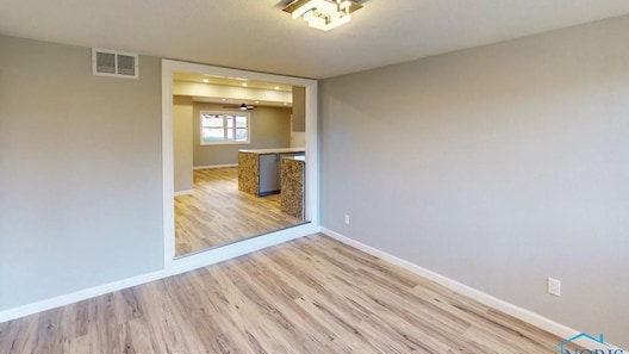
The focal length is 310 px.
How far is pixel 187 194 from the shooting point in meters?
6.92

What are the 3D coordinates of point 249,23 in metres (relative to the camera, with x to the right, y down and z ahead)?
(-0.45, -1.06, 2.11)

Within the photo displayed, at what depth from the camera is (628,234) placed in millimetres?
2084

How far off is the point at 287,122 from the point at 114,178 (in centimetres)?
998

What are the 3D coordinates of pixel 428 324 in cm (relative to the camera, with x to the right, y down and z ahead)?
(90, 117, 250)

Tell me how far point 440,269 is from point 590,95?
1901 millimetres

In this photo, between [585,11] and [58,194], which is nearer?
[585,11]

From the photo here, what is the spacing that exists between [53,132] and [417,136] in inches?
132

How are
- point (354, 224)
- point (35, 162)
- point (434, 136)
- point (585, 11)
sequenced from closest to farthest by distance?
1. point (585, 11)
2. point (35, 162)
3. point (434, 136)
4. point (354, 224)

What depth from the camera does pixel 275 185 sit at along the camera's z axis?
7086mm

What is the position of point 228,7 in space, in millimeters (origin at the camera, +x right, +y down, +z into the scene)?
(-523, -1023, 1852)

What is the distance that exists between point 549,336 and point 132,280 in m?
3.61

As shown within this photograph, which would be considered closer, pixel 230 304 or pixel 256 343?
pixel 256 343

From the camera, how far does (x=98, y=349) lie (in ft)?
6.98

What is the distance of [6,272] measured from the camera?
2.40m

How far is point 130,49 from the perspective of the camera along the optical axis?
8.95 ft

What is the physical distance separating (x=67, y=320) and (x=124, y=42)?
2.31 meters

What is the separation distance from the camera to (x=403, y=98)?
338 centimetres

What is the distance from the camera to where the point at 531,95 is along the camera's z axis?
2.44m

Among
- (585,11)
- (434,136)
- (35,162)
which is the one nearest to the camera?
(585,11)

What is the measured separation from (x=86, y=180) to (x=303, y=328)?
228 centimetres

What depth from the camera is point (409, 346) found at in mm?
2249

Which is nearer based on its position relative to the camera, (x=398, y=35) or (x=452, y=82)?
(x=398, y=35)
